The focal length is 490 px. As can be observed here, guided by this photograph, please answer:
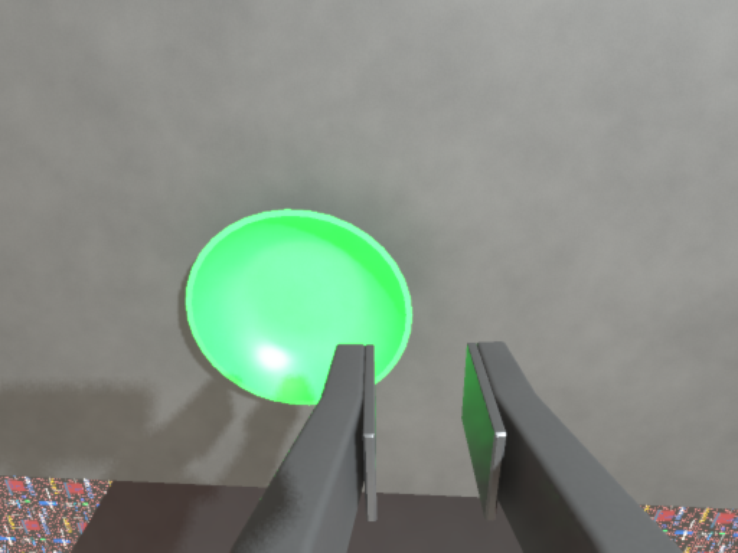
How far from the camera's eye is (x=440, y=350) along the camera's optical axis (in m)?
0.302

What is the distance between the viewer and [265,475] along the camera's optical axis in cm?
35.3

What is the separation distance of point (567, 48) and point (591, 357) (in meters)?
0.178

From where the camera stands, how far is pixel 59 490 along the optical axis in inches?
65.03

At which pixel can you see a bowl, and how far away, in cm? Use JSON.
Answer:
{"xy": [294, 301], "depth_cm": 28.5}

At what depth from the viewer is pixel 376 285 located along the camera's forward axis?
0.892ft

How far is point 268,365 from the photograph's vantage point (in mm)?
291

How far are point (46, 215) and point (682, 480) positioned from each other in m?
0.438

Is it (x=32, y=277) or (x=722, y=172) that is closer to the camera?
(x=722, y=172)

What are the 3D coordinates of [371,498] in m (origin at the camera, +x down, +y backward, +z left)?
(0.045, -0.100, 0.000)

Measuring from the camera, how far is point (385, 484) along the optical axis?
0.354 meters

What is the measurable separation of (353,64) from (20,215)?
0.198m

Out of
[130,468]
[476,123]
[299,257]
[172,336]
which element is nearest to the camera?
[476,123]

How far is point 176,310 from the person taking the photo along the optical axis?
0.294 meters

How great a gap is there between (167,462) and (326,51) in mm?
293

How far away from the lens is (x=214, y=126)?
0.246 m

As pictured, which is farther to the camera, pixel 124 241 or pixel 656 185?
pixel 124 241

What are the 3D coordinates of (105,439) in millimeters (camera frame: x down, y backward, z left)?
(113, -342, 182)
